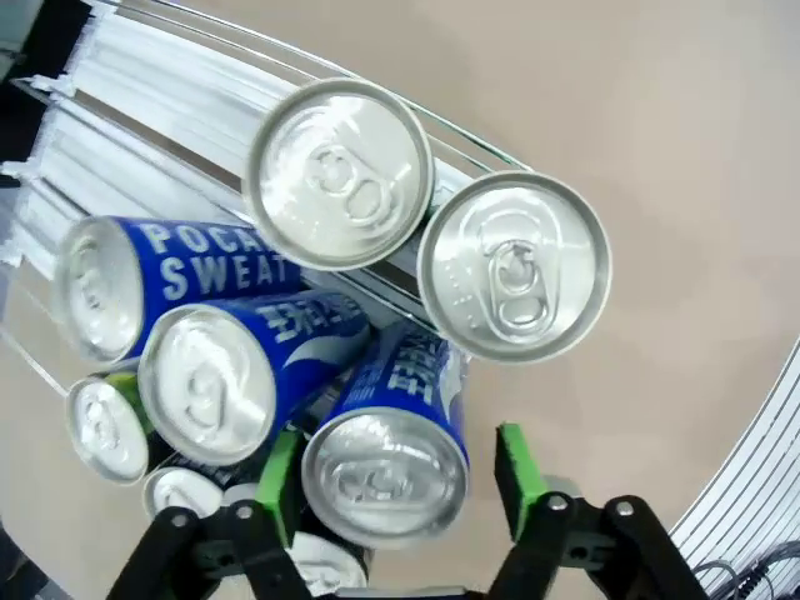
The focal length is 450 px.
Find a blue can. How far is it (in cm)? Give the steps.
Position in the image: (384, 461)
Edges: (337, 404), (468, 485)
Apparent size = sqrt((468 - 337)**2 + (485 - 404)**2) = 154 px
Real size ~ 4.8 cm
Distance from the camera = focal length * real size / apparent size = 450 * 4.8 / 154 = 14.0 cm
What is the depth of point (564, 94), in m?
0.23
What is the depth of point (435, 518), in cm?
13.4
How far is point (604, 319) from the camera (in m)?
0.26
